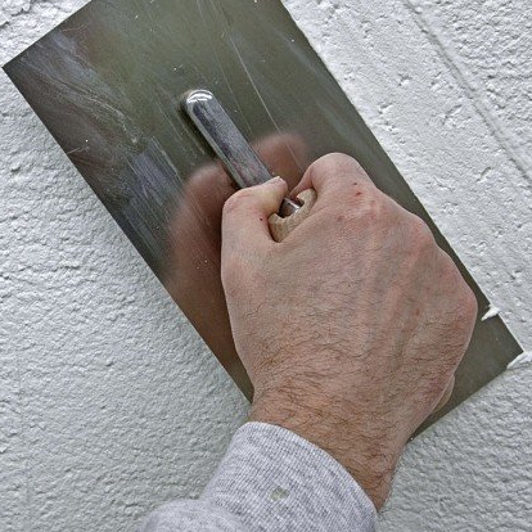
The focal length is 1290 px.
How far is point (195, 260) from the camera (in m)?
0.67
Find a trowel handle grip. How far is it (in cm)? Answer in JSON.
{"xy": [240, 157], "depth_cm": 65.6}
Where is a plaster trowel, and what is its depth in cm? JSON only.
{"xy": [210, 121], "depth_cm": 65.4}
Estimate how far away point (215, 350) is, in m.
0.68
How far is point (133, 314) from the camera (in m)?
0.69
